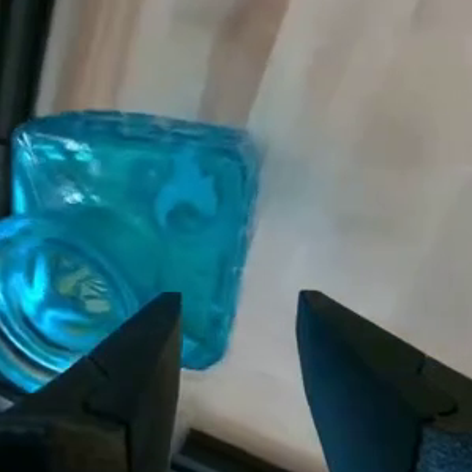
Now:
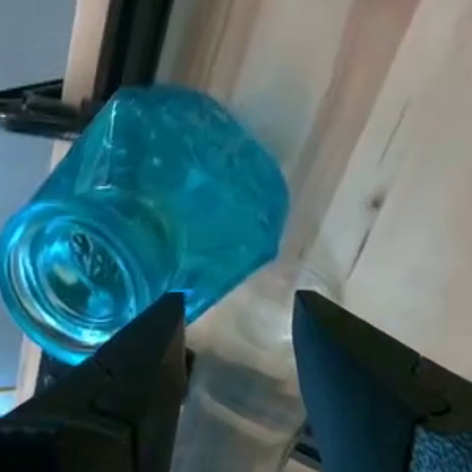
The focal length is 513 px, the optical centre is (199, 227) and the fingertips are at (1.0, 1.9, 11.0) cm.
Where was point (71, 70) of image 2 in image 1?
out of view
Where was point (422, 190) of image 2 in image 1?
[289, 223]
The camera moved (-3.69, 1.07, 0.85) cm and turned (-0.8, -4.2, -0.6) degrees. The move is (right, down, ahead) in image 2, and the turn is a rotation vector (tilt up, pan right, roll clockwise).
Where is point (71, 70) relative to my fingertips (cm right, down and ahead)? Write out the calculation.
In image 1: out of view, so can't triangulate
Depth ≈ 23.3 cm
Right of the camera = (x - centre x) * depth / focal length = (71 - 199) * 23.3 / 513 = -5.8 cm
Down from the camera = (y - centre y) * depth / focal length = (70 - 227) * 23.3 / 513 = -7.1 cm
Offset = (right, down, depth) - fingertips = (-5.8, -7.1, 23.3) - (1.0, 1.9, 11.0) = (-6.8, -9.0, 12.3) cm
Between the fingers? no
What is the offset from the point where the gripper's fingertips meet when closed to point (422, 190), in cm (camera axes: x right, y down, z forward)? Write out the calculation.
In image 1: (289, 223)
Lens distortion: small
Corrected for the turn = (289, 223) rotated by (0.8, 4.2, 0.6) degrees = (328, 217)
Shift in x = 328 - 422 = -94 px
Pixels from centre = 328 - 199 = 129 px
Depth = (focal length * move right - pixels from centre * move ahead) / shift = (513 * (-3.69) - 129 * 0.85) / (-94) = (-1892.97 - 109.65) / (-94) = -2002.62 / (-94) = 21.3 cm
Right of the camera = (x - centre x) * depth / focal length = (422 - 199) * 21.3 / 513 = 9.3 cm
Down from the camera = (y - centre y) * depth / focal length = (190 - 227) * 21.3 / 513 = -1.5 cm
Offset = (right, down, depth) - fingertips = (9.3, -1.5, 21.3) - (1.0, 1.9, 11.0) = (8.3, -3.4, 10.3) cm
Between the fingers? no
